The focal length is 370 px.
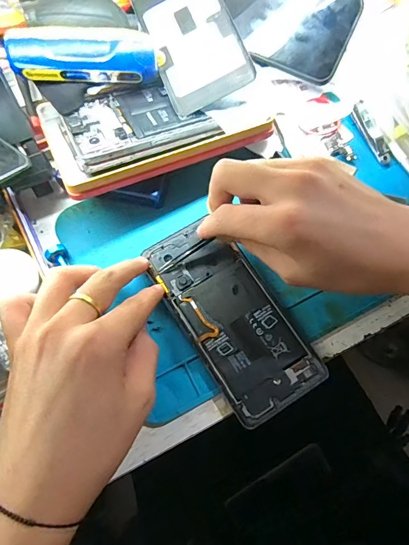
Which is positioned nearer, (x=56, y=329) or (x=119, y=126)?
(x=56, y=329)

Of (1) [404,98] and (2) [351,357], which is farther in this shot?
(2) [351,357]

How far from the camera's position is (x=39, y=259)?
30.3cm

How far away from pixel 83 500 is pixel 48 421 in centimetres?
4.6

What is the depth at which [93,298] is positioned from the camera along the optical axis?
23.1 centimetres

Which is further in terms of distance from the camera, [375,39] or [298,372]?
[375,39]

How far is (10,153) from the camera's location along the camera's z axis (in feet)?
0.95

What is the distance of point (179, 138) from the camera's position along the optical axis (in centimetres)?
31.9

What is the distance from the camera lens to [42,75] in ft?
1.05

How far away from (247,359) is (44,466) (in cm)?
14.4

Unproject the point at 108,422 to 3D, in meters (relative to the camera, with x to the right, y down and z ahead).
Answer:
(-0.051, 0.080, 0.195)

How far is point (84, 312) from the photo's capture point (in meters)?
0.22

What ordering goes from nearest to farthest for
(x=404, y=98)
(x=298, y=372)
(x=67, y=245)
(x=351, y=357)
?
(x=298, y=372) → (x=67, y=245) → (x=404, y=98) → (x=351, y=357)

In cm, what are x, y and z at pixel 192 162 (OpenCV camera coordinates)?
(-1.0, -9.2, 32.7)

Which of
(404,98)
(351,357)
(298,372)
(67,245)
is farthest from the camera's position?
(351,357)

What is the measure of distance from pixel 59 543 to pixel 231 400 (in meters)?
0.13

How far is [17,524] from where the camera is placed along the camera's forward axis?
0.18 metres

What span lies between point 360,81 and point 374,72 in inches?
0.60

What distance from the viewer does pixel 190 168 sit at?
1.083 feet

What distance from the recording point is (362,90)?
40.3cm

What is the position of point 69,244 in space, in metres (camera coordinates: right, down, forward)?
(-0.112, -0.022, 0.318)

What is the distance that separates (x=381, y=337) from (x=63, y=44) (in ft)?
3.49

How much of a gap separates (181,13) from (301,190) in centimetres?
22.9
